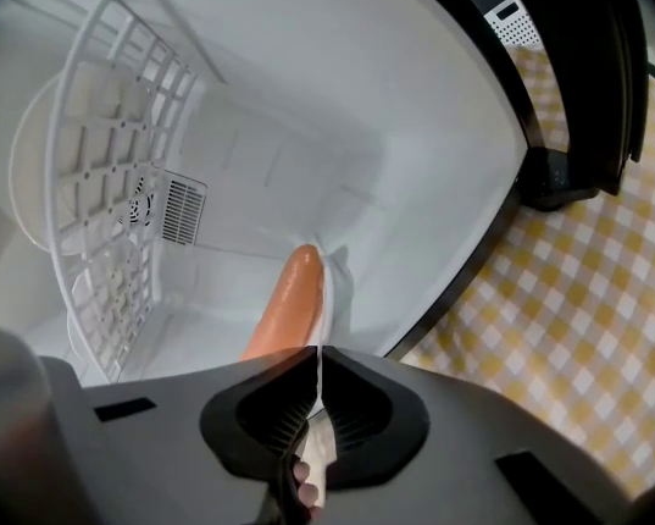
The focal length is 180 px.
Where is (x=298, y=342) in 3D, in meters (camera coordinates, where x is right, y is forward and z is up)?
(-0.023, 0.138, -0.063)

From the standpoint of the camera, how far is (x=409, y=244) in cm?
9.5

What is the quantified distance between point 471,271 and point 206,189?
0.27m

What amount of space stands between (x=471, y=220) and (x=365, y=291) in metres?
0.07

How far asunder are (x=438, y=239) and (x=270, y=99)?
19.3 centimetres

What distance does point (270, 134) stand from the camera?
179mm

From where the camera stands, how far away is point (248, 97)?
0.14 metres

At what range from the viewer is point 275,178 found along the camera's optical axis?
207 mm

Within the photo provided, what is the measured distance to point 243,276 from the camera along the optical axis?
0.27m

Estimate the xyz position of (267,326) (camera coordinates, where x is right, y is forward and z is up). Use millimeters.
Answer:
(-47, 137, -51)

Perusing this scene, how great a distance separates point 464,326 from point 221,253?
0.914 ft

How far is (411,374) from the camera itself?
0.07 meters

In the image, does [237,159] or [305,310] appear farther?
[237,159]

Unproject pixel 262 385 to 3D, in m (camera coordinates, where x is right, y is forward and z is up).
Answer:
(-0.025, 0.063, -0.049)

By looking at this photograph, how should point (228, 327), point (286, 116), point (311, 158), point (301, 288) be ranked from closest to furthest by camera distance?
point (301, 288)
point (286, 116)
point (311, 158)
point (228, 327)

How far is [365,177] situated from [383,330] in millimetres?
117

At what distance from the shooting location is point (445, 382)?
0.06m

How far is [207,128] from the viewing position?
15.7 centimetres

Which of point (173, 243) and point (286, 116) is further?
point (173, 243)

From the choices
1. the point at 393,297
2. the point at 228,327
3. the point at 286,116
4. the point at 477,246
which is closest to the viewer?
the point at 477,246

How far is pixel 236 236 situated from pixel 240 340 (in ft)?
0.58

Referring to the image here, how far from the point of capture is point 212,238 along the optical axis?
226 mm

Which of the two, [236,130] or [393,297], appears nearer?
[393,297]
